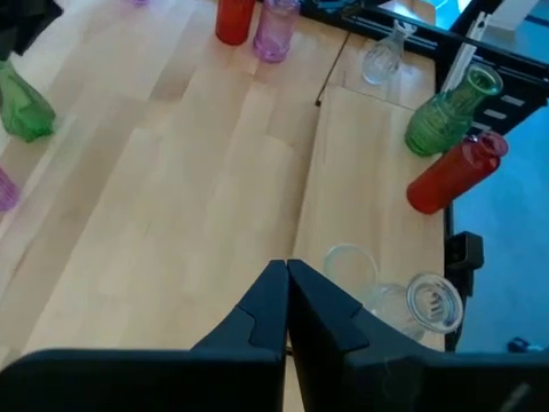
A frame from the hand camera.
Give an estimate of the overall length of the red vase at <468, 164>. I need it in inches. 5.3 inches
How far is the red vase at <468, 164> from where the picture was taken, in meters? 0.424 meters
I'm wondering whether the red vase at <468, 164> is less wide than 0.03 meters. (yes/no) no
